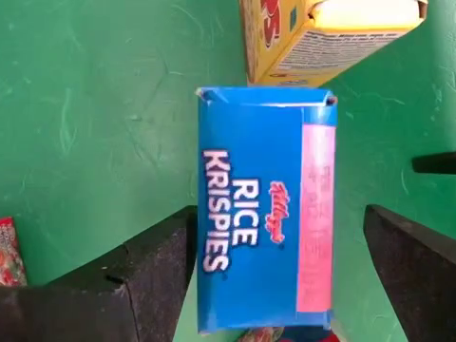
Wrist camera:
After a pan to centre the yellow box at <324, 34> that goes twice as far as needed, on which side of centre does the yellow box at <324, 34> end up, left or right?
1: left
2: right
1
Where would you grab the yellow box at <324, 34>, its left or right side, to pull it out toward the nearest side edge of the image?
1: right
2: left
1
